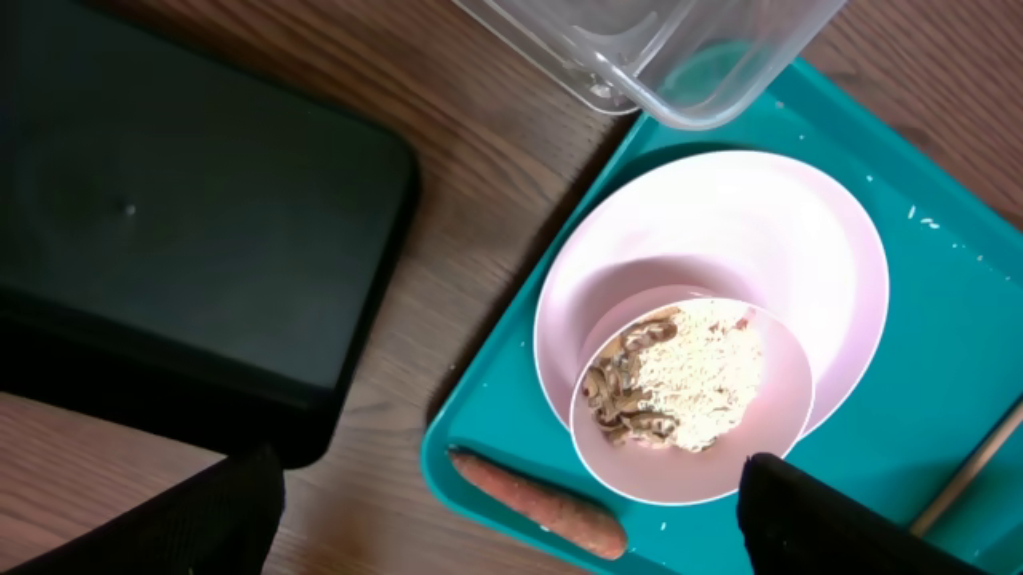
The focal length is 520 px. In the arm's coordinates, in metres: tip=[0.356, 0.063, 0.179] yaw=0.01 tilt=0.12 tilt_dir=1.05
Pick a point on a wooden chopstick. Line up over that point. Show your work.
Wooden chopstick: at (996, 438)
Going straight down, the gripper lands at: (489, 230)
Error right in the image ≈ 0.329 m
Error up in the image ≈ -0.137 m
Image right, in the arm's axes = (cos(yaw), sin(yaw)) = (cos(0.01), sin(0.01)) = (1.000, 0.010)
Image up, in the arm's axes = (-sin(yaw), cos(yaw)) = (-0.010, 1.000)
Move = error right × image right + error up × image up = 0.329 × (1.000, 0.010) + (-0.137) × (-0.010, 1.000) = (0.330, -0.134) m
Target = tip + move = (0.356, 0.063) + (0.330, -0.134) = (0.686, -0.071) m
Length of the move = √(0.330² + (-0.134)²) = 0.356 m
Already lined up (within 0.02 m)? 0.356 ≥ 0.02, so no
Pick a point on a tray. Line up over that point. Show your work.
Tray: at (939, 388)
Going straight down, the gripper lands at: (489, 230)
Error right in the image ≈ 0.278 m
Error up in the image ≈ -0.100 m
Image right, in the arm's axes = (cos(yaw), sin(yaw)) = (cos(0.01), sin(0.01)) = (1.000, 0.010)
Image up, in the arm's axes = (-sin(yaw), cos(yaw)) = (-0.010, 1.000)
Move = error right × image right + error up × image up = 0.278 × (1.000, 0.010) + (-0.100) × (-0.010, 1.000) = (0.279, -0.097) m
Target = tip + move = (0.356, 0.063) + (0.279, -0.097) = (0.635, -0.034) m
Length of the move = √(0.279² + (-0.097)²) = 0.295 m
Already lined up (within 0.02 m)? 0.295 ≥ 0.02, so no
